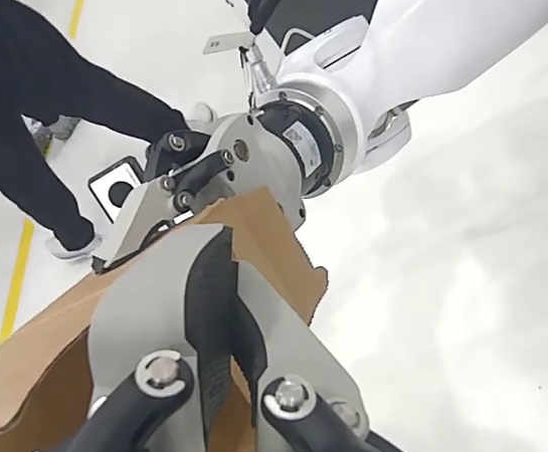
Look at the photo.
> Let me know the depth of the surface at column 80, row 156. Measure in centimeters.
215.1
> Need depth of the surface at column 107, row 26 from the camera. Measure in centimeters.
250.0
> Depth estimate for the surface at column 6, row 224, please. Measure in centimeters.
227.5
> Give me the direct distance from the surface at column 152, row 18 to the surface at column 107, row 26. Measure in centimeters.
36.7
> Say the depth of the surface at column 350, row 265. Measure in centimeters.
54.6
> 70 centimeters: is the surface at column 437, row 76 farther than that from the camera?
no
